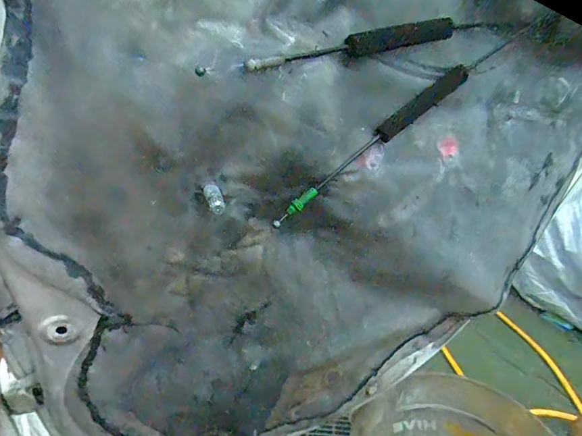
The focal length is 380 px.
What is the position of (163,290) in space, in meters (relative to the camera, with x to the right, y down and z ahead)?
(-0.113, 0.064, 0.341)

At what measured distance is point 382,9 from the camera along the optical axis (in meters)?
0.34

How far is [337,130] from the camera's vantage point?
1.052ft

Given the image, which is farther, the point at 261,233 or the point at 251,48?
the point at 261,233

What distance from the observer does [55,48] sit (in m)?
0.24

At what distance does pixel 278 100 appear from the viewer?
28.6 centimetres

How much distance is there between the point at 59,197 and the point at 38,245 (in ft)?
0.14

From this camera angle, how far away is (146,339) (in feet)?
1.17

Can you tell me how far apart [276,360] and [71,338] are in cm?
20.6

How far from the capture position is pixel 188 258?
1.108ft

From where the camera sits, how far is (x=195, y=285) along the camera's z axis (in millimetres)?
352

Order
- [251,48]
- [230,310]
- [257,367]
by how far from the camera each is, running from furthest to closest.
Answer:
[257,367], [230,310], [251,48]

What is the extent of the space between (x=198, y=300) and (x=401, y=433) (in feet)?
1.85

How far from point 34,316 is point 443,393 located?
2.062ft

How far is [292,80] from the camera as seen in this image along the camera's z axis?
0.28m

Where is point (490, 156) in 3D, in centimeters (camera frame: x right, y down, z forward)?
(20.3, -6.2, 39.3)

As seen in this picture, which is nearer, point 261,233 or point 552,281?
point 261,233

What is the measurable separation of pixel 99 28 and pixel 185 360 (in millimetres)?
298

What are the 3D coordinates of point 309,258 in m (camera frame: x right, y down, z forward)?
(0.018, 0.040, 0.388)

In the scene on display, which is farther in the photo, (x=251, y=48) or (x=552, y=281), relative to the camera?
(x=552, y=281)

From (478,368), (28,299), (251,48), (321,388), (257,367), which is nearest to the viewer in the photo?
(251,48)

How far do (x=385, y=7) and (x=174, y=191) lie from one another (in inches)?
9.27

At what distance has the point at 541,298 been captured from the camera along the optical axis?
110.1cm
